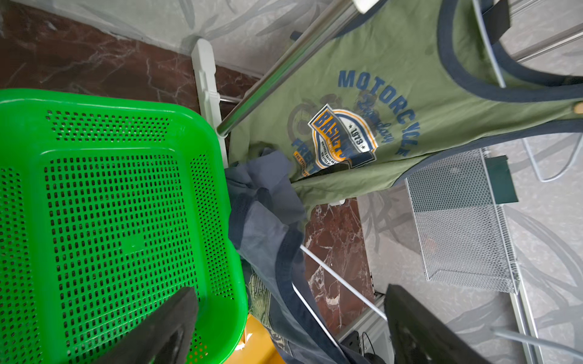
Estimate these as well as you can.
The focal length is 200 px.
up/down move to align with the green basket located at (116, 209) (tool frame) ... Down: 9.5 centimeters
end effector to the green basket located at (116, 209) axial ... 20.8 centimeters
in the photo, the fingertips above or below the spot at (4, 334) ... Above
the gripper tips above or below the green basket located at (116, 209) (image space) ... Below
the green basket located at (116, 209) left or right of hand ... Left
